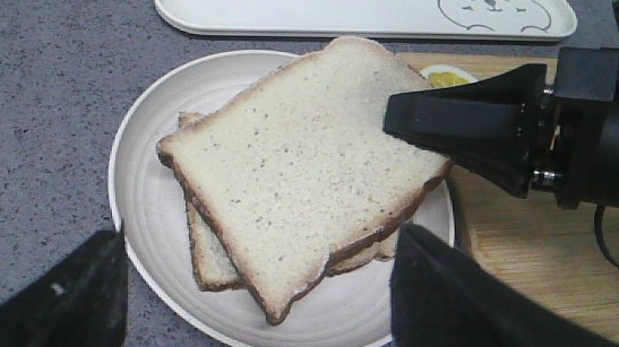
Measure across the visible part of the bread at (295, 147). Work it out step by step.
Real size ≈ 11.8 cm
Opposite edges: (261, 78), (354, 269)
Apparent size = √((354 - 261)² + (269 - 78)²) = 212 px
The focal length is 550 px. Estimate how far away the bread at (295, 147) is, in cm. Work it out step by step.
Distance from the camera = focal length × real size / apparent size = 550 × 11.8 / 212 = 30.6 cm
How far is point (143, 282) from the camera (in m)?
0.290
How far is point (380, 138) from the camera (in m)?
0.294
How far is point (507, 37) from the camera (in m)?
0.476
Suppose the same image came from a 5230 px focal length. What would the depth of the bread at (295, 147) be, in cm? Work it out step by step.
Distance from the camera = focal length × real size / apparent size = 5230 × 11.8 / 212 = 291.1 cm
